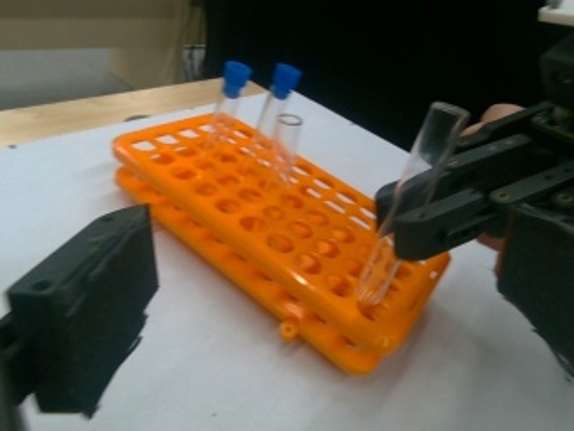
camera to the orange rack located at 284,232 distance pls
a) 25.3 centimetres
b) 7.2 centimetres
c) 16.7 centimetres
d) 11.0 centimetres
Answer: a
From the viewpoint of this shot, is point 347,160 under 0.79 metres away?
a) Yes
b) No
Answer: a
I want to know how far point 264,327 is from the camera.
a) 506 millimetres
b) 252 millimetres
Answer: b
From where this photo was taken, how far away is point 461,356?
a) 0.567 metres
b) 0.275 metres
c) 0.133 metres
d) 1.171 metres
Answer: b
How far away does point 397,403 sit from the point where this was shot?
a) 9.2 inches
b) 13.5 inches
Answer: a
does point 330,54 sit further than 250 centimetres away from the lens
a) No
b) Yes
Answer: a
